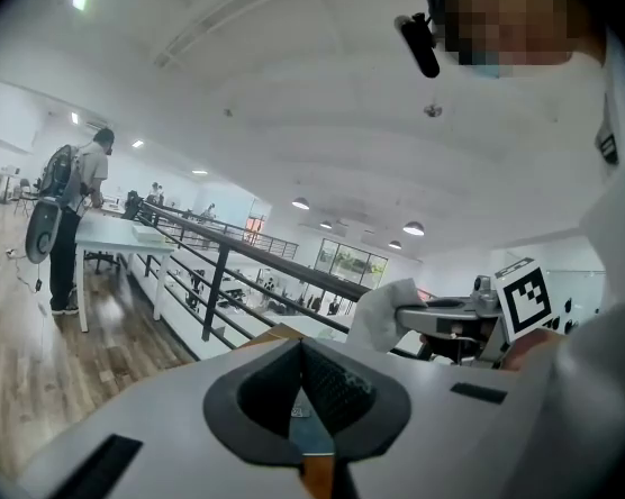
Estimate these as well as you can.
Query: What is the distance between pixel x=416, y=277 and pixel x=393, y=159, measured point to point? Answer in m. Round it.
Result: 4.2 m
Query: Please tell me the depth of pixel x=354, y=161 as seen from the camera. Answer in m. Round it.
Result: 3.8 m
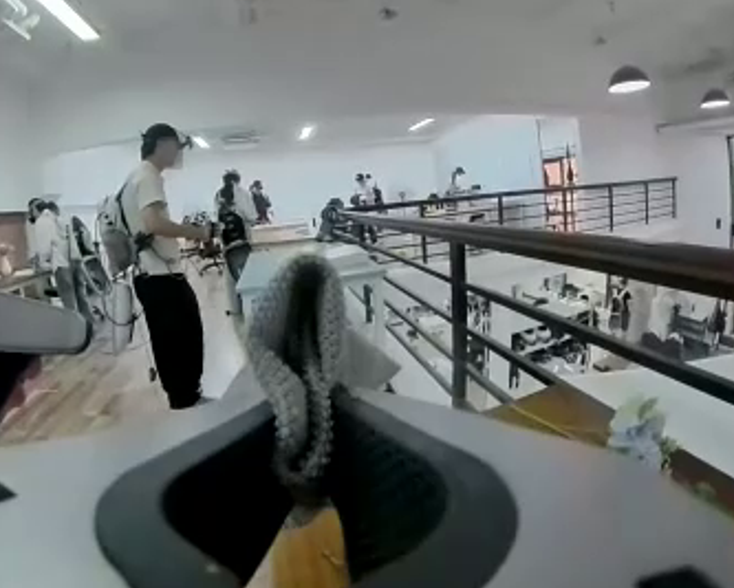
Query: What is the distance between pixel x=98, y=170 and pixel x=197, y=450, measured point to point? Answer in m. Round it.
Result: 5.1 m
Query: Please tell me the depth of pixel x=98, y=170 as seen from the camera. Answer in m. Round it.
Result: 3.4 m
